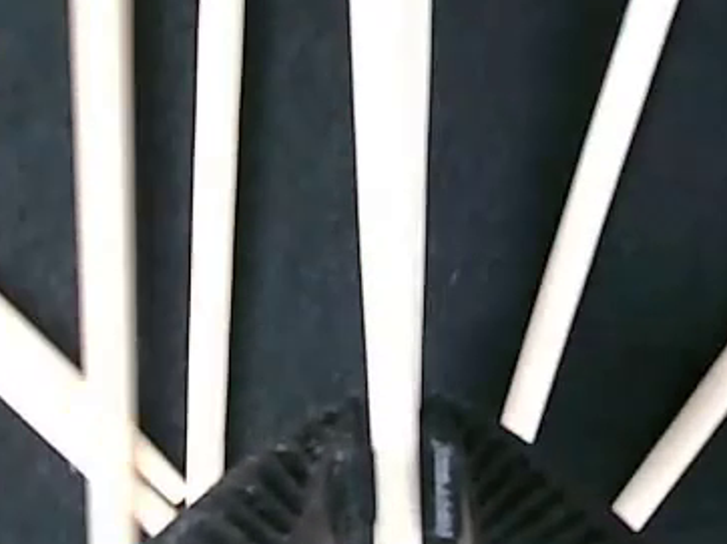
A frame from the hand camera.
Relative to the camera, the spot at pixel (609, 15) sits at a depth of 13.1 centimetres.
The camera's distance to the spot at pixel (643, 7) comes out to 13.0 centimetres.
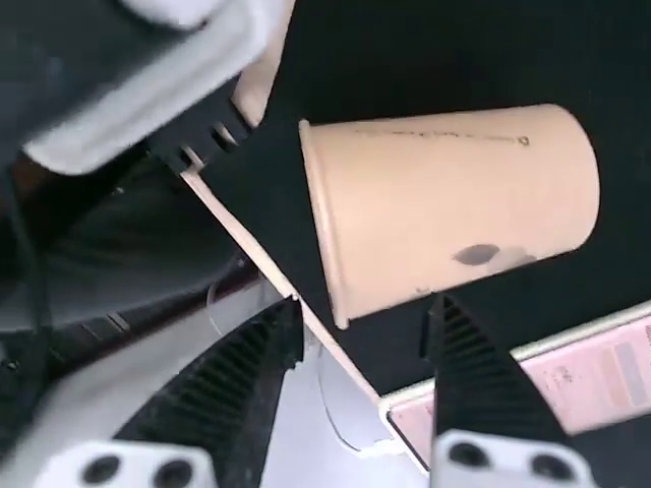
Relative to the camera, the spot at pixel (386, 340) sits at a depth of 26.0 centimetres.
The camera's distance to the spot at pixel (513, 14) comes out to 16.5 centimetres.
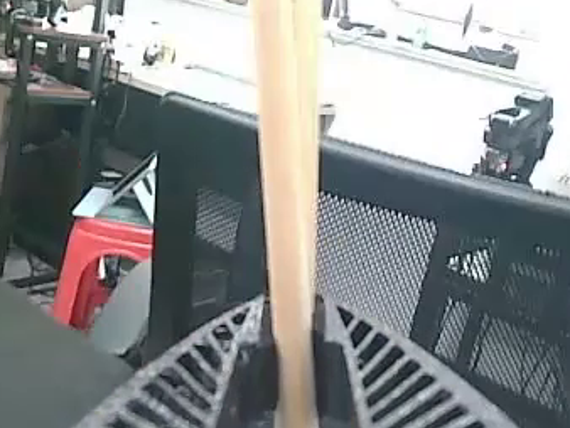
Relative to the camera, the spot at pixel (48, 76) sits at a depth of 224.0 centimetres.
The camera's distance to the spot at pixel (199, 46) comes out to 269.5 centimetres.
